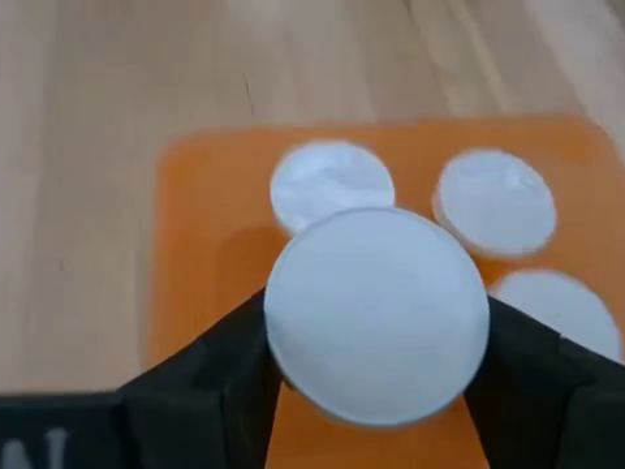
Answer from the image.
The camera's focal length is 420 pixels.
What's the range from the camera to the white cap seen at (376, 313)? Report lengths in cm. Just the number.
8.9
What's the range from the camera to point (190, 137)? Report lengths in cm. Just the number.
24.1
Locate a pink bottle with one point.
not in this picture
